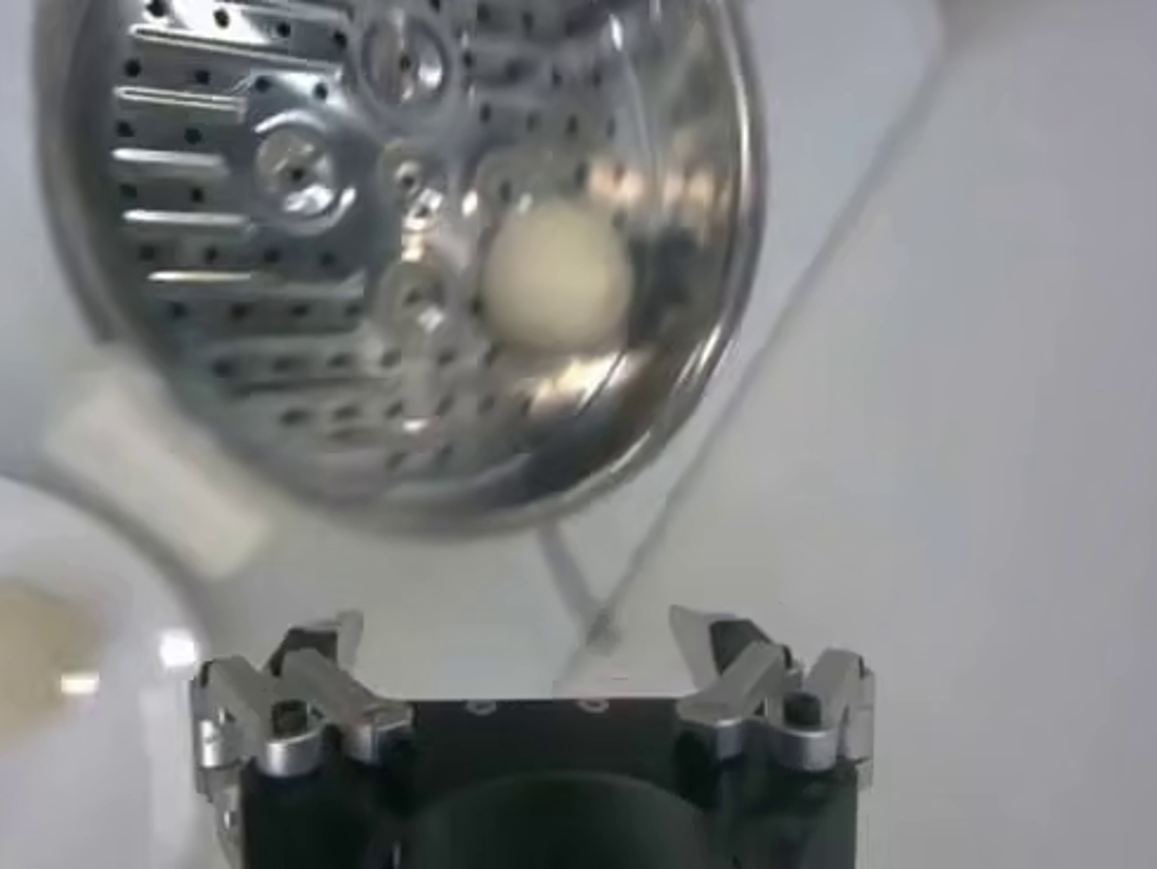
<question>Does the baozi at (x=553, y=277) measure less than 170 millimeters from side to side? It may not be in the frame, in which case answer 'none'.</question>
<answer>Yes.</answer>
<question>steamer visible?</question>
<answer>Yes.</answer>
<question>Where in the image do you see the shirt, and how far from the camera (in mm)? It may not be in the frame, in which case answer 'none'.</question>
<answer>none</answer>
